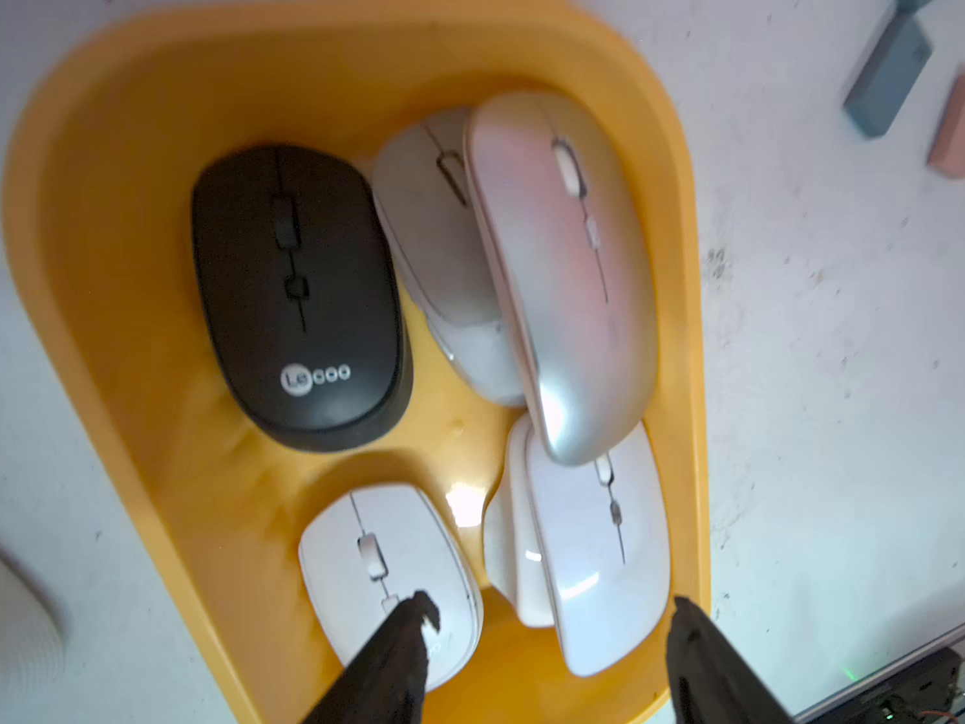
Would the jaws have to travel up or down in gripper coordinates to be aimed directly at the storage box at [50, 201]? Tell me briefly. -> Move the gripper up.
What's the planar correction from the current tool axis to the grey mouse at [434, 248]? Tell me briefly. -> Shift 4 cm left and 6 cm up.
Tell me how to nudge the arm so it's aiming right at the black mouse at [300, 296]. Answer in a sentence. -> Getting the TCP in line with the black mouse at [300, 296] takes 8 cm left and 5 cm up.
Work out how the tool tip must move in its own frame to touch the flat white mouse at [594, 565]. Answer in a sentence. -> Move the gripper 2 cm right, 5 cm down and 6 cm forward.
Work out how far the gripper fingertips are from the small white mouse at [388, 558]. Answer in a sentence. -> The small white mouse at [388, 558] lies roughly 10 cm from the fingertips.
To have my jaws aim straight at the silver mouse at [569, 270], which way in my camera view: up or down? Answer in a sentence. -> Pointing the TCP at the silver mouse at [569, 270] means moving it in the image up.
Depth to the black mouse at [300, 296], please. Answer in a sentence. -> Looking through the camera, the black mouse at [300, 296] is about 14 cm away.
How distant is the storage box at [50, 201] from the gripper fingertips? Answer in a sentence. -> The gap from the gripper tips to the storage box is around 14 cm.
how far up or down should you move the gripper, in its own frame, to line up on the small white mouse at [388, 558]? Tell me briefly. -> Go 5 cm down.
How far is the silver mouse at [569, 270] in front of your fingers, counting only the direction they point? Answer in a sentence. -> Measured along the approach axis, the fingertips are short of the silver mouse at [569, 270] by 6 cm.
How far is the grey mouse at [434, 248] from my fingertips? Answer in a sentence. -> The grey mouse at [434, 248] lies roughly 11 cm from the fingertips.
